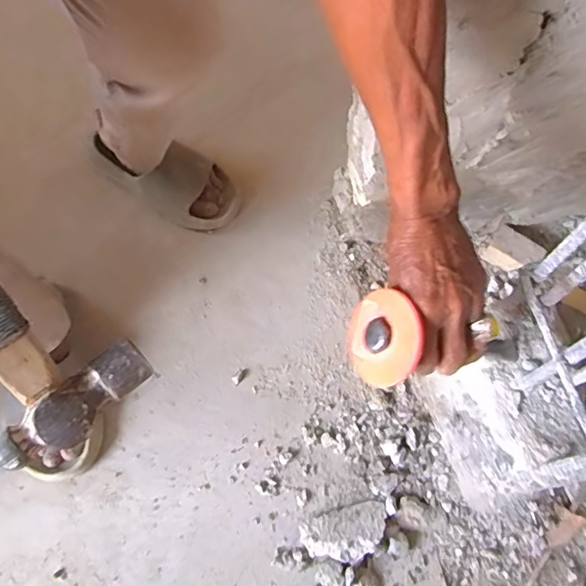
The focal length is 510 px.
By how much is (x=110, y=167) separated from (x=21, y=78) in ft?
2.178

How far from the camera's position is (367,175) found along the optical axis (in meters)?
0.644

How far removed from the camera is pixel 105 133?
0.696m

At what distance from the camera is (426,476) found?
65.8 cm

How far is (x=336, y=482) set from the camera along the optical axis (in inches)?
26.04

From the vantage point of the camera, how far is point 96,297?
2.450 feet

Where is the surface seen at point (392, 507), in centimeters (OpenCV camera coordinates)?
(12.5, 26.9, 63.8)

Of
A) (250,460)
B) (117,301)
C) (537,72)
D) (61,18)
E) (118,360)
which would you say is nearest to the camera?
(118,360)

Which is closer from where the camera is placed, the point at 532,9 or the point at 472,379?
the point at 532,9

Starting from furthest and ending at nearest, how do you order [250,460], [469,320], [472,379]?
1. [250,460]
2. [472,379]
3. [469,320]

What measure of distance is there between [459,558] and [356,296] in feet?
1.208

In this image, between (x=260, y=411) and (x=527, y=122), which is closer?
(x=527, y=122)

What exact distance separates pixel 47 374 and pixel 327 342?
46.1 centimetres

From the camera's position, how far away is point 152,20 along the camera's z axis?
39.3 centimetres

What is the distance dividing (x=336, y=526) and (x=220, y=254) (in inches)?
16.45

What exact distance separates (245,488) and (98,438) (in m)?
0.203

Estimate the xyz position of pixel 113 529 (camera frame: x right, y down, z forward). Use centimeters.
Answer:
(-22.4, 29.6, 63.4)

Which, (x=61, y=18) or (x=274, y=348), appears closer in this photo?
(x=274, y=348)

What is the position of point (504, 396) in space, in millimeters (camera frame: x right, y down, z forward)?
(212, 104, 510)

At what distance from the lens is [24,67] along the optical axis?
126.2 cm

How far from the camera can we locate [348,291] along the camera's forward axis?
30.43 inches

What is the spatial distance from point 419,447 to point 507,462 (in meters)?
0.138

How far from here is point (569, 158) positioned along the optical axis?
2.121 feet
